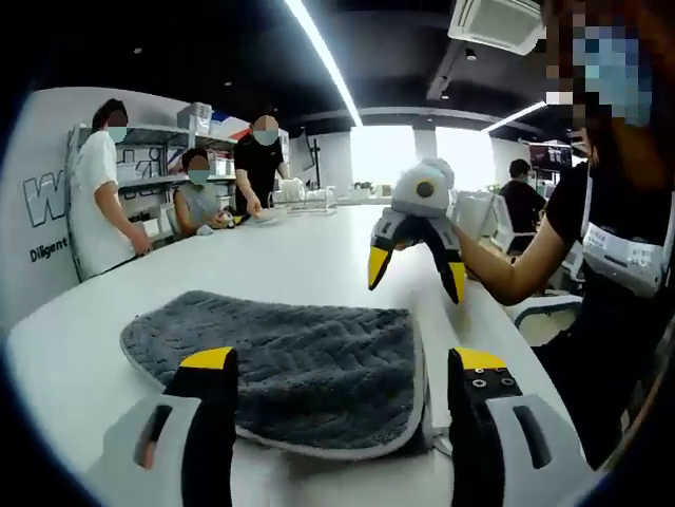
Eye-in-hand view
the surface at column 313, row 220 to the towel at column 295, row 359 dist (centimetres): 102.7
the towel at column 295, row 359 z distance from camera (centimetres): 17.9
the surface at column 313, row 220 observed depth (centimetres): 116.5
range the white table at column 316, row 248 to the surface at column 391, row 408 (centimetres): 52.1
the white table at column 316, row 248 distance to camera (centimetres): 62.4
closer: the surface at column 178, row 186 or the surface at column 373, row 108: surface at column 178, row 186
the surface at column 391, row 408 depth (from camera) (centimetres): 12.8
